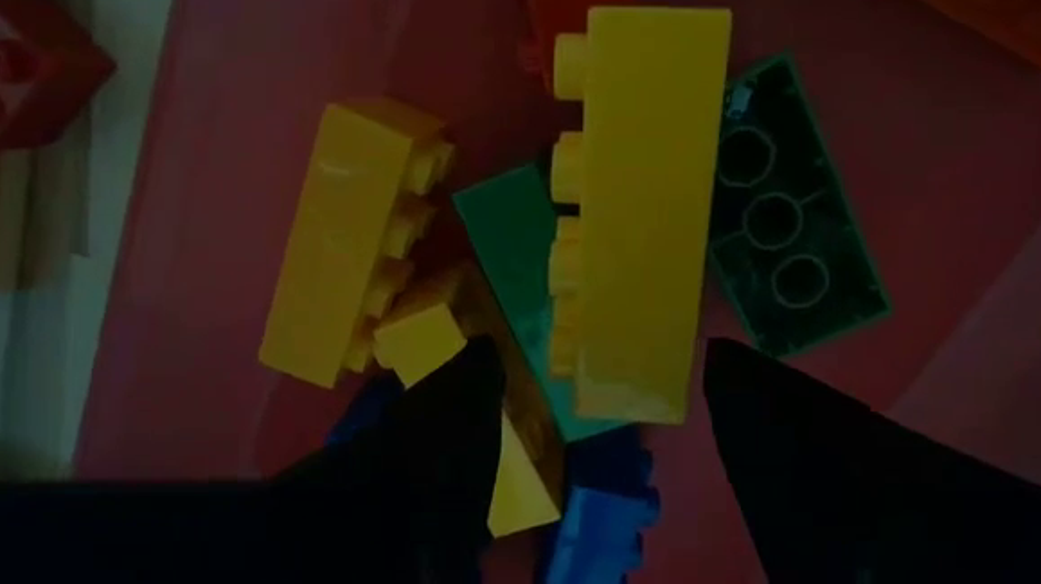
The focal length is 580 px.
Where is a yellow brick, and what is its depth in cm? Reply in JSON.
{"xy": [639, 69], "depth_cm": 8.1}
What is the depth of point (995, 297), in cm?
15.5
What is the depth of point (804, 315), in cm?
13.4
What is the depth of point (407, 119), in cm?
13.1
